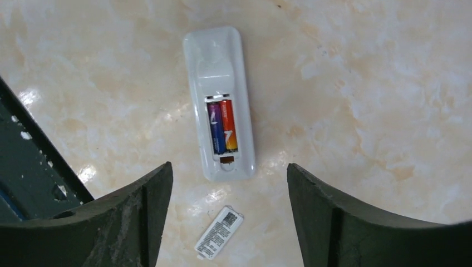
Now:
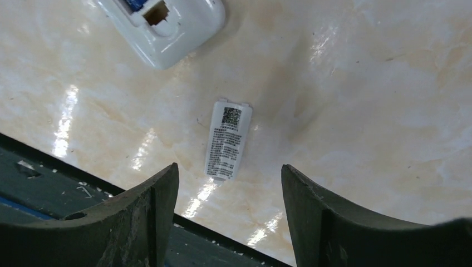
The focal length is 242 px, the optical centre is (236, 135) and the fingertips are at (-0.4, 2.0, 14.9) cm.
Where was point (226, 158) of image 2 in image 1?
[214, 242]
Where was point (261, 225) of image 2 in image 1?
out of view
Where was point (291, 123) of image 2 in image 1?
[261, 236]
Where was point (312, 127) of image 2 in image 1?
[271, 242]
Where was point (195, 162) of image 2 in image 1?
[190, 237]
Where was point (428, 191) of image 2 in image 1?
out of view
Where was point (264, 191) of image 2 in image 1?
out of view
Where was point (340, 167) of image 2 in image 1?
out of view
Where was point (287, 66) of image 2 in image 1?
[272, 205]
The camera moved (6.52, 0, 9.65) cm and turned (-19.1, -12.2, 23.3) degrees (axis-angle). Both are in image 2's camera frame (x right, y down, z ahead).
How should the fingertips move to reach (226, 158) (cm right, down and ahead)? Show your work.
Same point in image 1: (214, 242)
Lens distortion: small
Corrected for the turn = (214, 242) rotated by (19.1, 12.2, -23.3) degrees = (290, 148)
Parallax in x = 290 − 226 = 64 px
Pixels from centre = 290 − 236 = 54 px
Depth = (focal length × move right − pixels from centre × move ahead) ÷ parallax = (242 × 6.52 − 54 × 9.65) ÷ 64 = (1577.84 − 521.1) ÷ 64 = 1056.74 ÷ 64 = 16.5 cm
Right of the camera = (x − centre x) × depth ÷ focal length = (226 − 236) × 16.5 ÷ 242 = -0.7 cm
Down from the camera = (y − centre y) × depth ÷ focal length = (158 − 135) × 16.5 ÷ 242 = 1.6 cm
From the fingertips = (right, down, depth) − fingertips = (-0.7, 1.6, 16.5) − (-0.4, 2.0, 14.9) = (-0.3, -0.4, 1.6) cm
Between the fingers? maybe
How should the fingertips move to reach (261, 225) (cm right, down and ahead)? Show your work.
Same point in image 1: out of view, so can't triangulate
Depth ≈ 20.6 cm
Right of the camera = (x − centre x) × depth ÷ focal length = (261 − 236) × 20.6 ÷ 242 = 2.1 cm
Down from the camera = (y − centre y) × depth ÷ focal length = (225 − 135) × 20.6 ÷ 242 = 7.7 cm
From the fingertips = (right, down, depth) − fingertips = (2.1, 7.7, 20.6) − (-0.4, 2.0, 14.9) = (2.5, 5.7, 5.7) cm
Between the fingers? no
